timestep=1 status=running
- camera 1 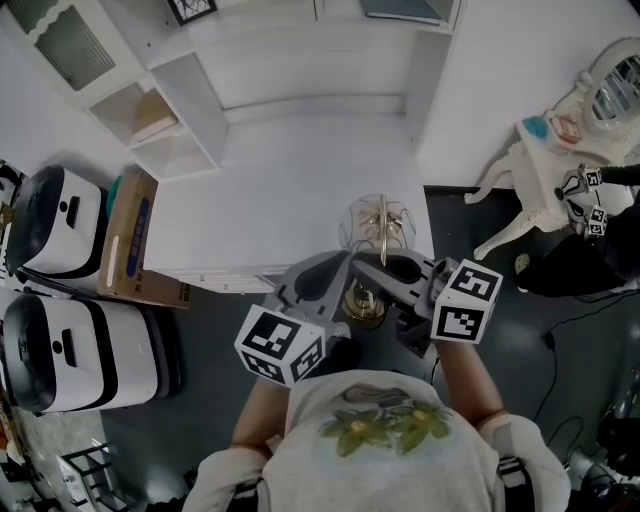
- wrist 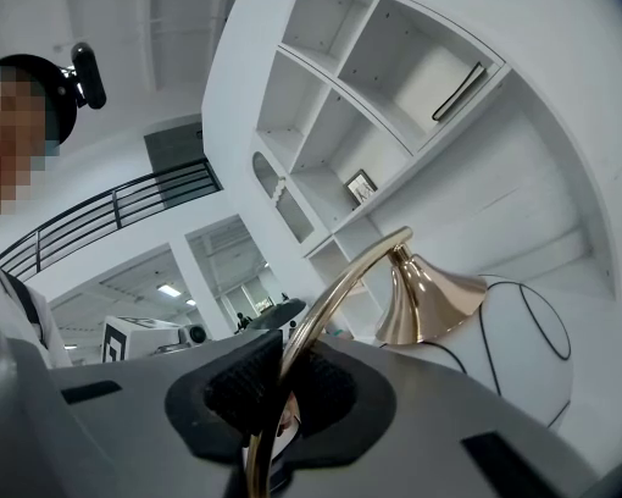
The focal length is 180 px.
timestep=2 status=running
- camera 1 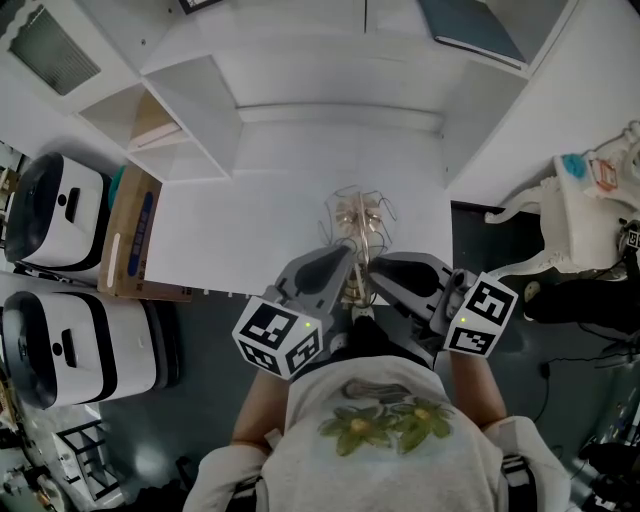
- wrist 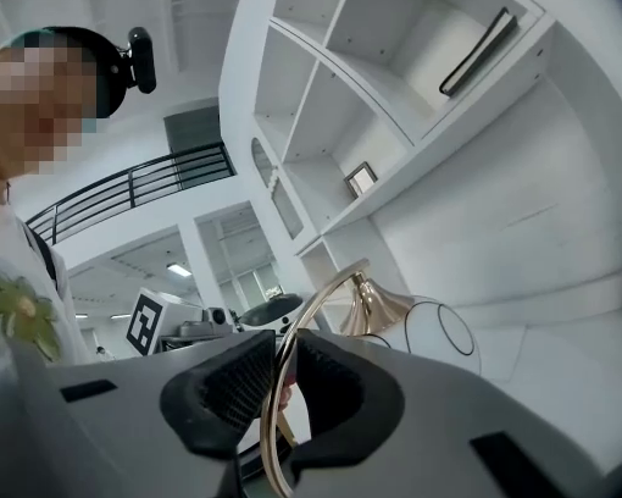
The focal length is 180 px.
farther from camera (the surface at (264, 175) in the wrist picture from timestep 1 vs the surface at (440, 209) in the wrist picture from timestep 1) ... The surface at (264, 175) in the wrist picture from timestep 1
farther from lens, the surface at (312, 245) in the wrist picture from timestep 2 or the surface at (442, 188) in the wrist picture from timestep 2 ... The surface at (312, 245) in the wrist picture from timestep 2
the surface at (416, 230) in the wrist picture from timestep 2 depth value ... 22.8 in
